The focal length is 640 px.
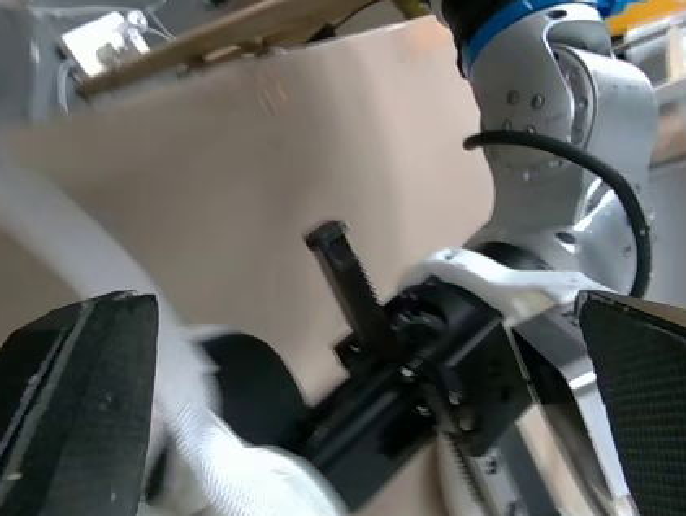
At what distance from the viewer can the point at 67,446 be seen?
0.204 feet

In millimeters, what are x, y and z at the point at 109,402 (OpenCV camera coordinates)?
(-28, 17, 74)

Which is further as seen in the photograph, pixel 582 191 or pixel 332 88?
pixel 332 88

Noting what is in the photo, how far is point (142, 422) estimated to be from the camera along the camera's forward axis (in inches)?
3.46

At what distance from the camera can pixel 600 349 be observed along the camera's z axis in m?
0.098

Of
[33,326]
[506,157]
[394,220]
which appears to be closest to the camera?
[33,326]

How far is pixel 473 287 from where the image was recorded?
0.619 ft

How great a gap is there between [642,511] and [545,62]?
7.14 inches

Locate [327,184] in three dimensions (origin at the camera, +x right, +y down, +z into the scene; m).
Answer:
(-0.008, -0.035, 0.302)

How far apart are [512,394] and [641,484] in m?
0.096

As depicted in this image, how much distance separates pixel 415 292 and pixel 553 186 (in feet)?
0.244

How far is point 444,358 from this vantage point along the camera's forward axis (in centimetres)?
17.1

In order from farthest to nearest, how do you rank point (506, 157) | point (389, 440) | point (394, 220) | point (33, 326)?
point (394, 220)
point (506, 157)
point (389, 440)
point (33, 326)

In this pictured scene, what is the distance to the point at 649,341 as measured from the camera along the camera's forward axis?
8.4 centimetres

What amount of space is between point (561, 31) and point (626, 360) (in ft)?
0.583

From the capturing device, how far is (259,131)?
266 mm

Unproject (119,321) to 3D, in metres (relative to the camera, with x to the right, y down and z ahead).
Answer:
(-0.029, 0.008, 0.081)

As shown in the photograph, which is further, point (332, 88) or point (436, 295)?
point (332, 88)

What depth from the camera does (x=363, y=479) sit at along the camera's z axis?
16.6 cm

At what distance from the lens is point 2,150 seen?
0.160m

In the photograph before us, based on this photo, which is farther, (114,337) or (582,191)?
(582,191)

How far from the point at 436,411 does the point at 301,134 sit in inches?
6.28
